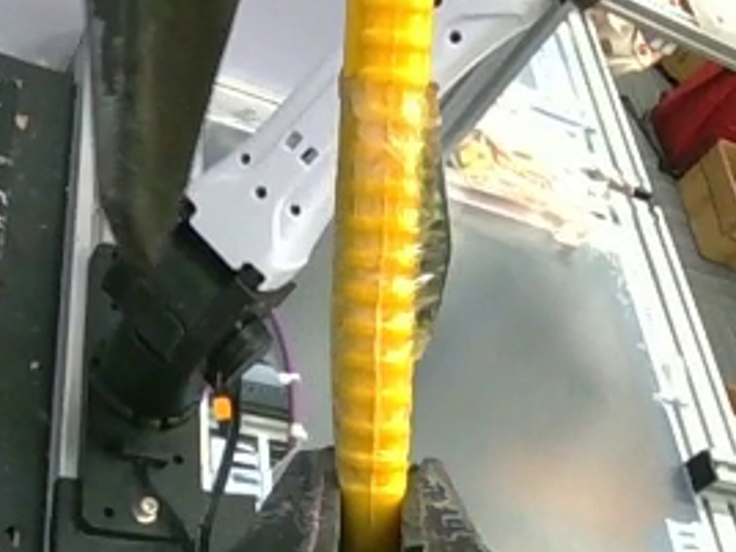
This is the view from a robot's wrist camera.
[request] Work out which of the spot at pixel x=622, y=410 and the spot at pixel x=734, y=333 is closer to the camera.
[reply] spot at pixel x=622, y=410
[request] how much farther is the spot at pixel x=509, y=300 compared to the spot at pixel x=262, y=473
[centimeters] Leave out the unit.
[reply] 23.3
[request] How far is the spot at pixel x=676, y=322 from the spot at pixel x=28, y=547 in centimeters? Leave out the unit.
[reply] 64.6
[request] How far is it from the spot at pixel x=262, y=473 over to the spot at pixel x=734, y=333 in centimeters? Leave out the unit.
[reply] 235.4
